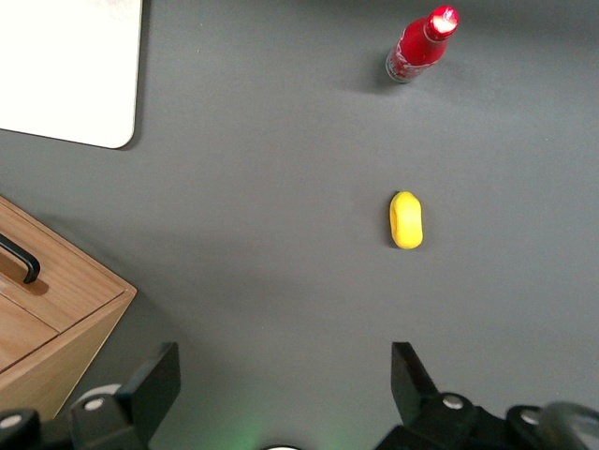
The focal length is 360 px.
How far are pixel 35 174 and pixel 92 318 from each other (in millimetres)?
260

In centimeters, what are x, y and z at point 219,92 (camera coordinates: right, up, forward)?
(-12.4, 19.6, 52.9)

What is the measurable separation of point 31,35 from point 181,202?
1.049 ft

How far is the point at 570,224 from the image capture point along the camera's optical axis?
0.55m

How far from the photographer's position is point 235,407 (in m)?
0.65

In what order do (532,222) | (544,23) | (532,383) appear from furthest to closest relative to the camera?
(532,383), (532,222), (544,23)

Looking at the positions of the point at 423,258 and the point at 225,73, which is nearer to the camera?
the point at 225,73

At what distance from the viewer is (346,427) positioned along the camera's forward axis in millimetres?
644

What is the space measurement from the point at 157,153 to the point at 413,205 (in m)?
0.39

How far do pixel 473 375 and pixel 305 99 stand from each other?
53.1 centimetres

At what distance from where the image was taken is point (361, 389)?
2.054 ft

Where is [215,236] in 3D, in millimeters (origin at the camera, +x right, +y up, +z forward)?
(-141, -18, 578)

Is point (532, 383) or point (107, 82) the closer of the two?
point (107, 82)

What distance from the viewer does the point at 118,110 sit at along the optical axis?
53.7 cm

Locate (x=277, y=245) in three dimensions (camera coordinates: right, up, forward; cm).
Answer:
(-4.2, -3.1, 57.6)

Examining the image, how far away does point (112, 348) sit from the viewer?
632 mm

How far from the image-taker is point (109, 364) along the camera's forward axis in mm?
640

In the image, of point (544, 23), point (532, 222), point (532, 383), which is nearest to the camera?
point (544, 23)

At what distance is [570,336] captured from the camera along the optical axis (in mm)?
587

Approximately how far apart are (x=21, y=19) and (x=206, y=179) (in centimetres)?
34.5

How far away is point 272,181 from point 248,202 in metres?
0.05

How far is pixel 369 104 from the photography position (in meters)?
0.52

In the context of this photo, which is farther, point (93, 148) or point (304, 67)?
point (93, 148)
